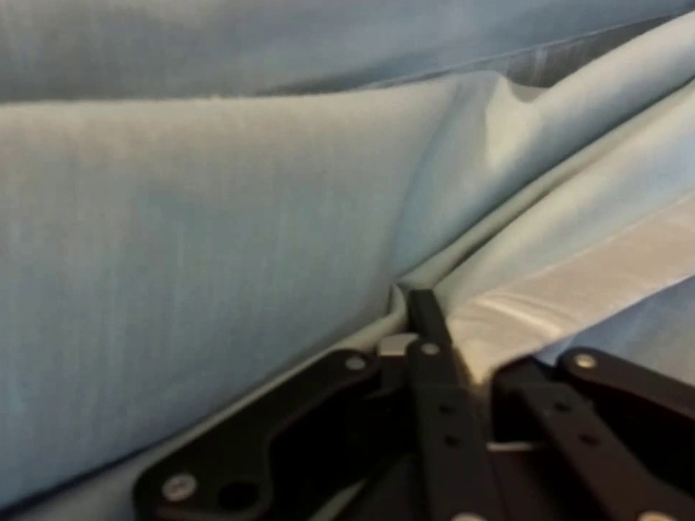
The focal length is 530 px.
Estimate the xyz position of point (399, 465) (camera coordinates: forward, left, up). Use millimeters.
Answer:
(92, -9, -36)

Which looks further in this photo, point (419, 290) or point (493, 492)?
point (419, 290)

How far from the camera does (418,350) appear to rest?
0.413ft

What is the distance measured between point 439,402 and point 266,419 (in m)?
0.033

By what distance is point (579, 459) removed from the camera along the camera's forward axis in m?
0.084

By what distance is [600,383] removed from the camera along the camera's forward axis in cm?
11.3

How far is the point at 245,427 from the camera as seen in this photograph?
98mm

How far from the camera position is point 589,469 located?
0.080 meters

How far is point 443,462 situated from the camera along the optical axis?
0.082m

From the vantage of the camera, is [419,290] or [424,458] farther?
[419,290]

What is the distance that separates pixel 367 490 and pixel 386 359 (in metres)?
0.045

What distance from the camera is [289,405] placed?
10.4 centimetres

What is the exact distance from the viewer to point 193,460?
9.0 cm

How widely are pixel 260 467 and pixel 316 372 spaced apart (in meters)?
0.030

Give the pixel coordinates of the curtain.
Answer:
(161,232)

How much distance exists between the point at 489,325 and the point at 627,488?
6.2cm

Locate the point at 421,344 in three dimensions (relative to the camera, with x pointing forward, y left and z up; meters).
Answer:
(0.130, -0.018, -0.021)
